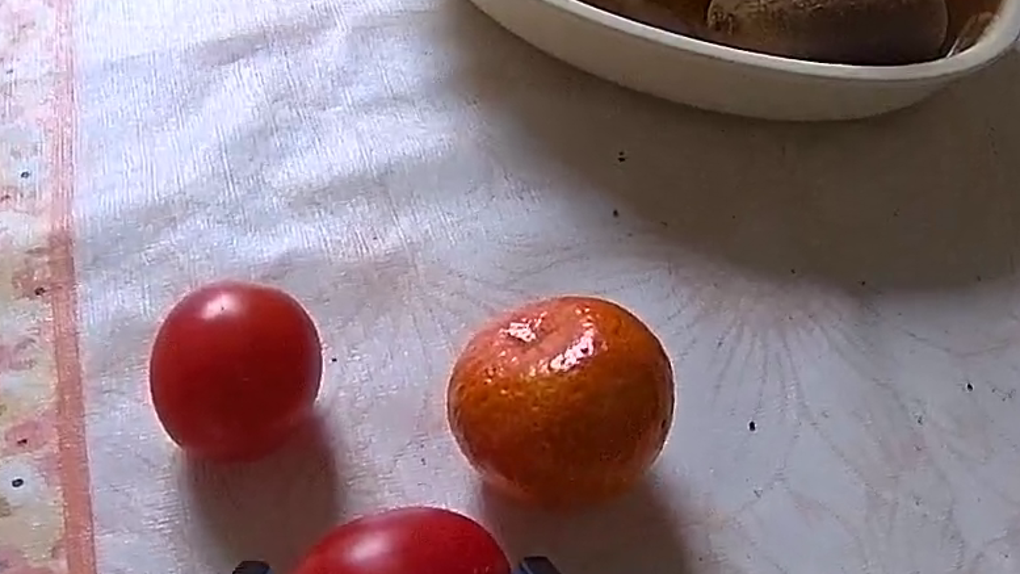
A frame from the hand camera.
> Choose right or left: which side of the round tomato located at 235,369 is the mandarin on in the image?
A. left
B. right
B
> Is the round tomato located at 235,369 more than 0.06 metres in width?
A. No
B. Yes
A
